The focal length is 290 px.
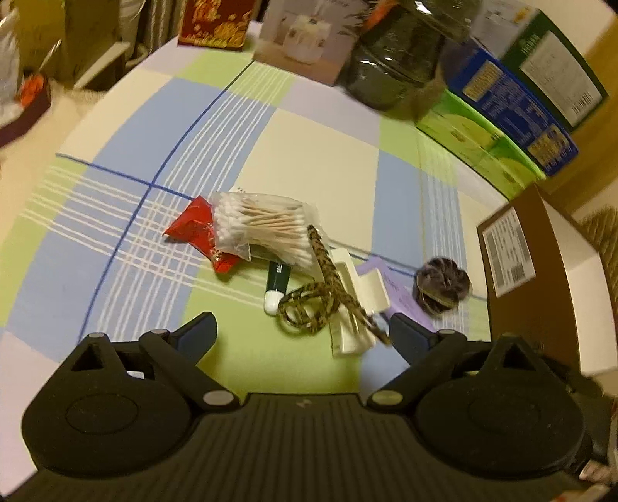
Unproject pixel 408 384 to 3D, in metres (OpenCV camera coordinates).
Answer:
(0.027, 0.036, 0.065)

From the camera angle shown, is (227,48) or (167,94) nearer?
(167,94)

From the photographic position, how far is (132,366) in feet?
0.265

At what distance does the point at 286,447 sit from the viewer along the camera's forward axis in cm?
4.5

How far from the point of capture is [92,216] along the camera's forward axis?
0.648 ft

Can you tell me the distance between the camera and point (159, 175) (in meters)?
0.237

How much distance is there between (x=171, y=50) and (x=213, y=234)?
33.6cm

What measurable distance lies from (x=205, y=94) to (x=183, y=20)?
15.2cm

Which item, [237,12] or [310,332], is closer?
[310,332]

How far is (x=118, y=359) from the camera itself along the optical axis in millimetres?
69

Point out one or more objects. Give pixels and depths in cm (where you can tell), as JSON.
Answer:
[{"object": "crinkled red foil packet", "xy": [195, 228], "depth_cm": 20.7}, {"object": "white cap", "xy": [273, 303], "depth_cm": 20.8}, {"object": "leopard-print cord hair tie", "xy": [309, 309]}]

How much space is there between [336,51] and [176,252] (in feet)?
1.131

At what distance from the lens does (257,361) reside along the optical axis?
19.7 cm

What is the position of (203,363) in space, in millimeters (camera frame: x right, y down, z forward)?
(-70, 84, 183)

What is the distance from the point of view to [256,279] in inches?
8.94

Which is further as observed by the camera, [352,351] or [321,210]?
[321,210]

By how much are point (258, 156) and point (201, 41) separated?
0.807ft

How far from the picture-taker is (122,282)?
0.186 m
